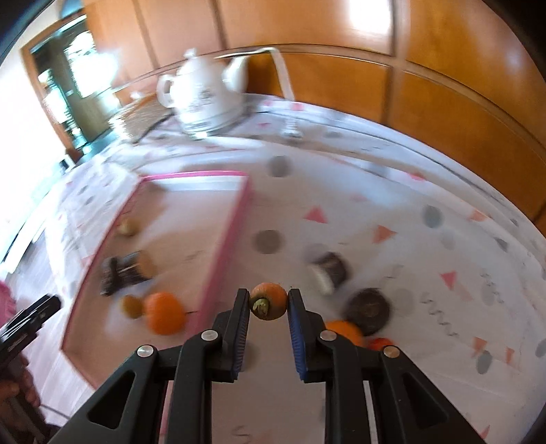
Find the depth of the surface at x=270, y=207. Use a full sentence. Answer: The depth of the surface at x=270, y=207 is 10.0 inches.
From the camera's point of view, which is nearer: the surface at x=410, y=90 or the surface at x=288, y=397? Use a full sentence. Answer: The nearer to the camera, of the surface at x=410, y=90 and the surface at x=288, y=397, is the surface at x=288, y=397.
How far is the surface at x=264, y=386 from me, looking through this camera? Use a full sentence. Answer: The surface at x=264, y=386 lies at roughly 5.4 inches from the camera.
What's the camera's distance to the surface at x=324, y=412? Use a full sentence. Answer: Relative to the camera, the surface at x=324, y=412 sits at a depth of 4.6 inches.
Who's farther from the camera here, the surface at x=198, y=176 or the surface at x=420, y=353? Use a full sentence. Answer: Out of the surface at x=198, y=176 and the surface at x=420, y=353, the one further from the camera is the surface at x=198, y=176.
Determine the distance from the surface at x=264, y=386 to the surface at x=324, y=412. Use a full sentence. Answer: Taking depth into account, the surface at x=264, y=386 and the surface at x=324, y=412 are 2.3 inches apart.
